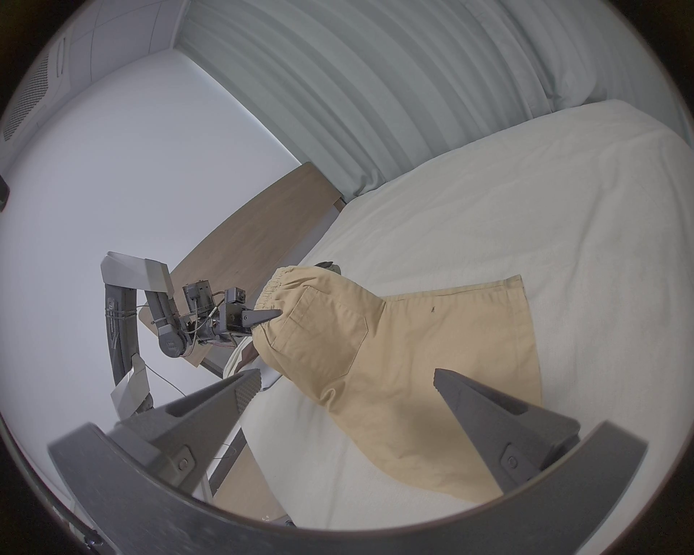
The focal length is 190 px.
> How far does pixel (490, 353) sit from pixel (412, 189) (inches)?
approx 30.1 in
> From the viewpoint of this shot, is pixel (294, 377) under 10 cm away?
No
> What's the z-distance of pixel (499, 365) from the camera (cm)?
I'd say 16.3 cm.
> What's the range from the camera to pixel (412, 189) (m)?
It's about 0.758 m away.
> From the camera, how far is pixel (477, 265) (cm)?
Roughly 27.9 cm.
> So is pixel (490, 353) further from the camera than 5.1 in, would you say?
Yes
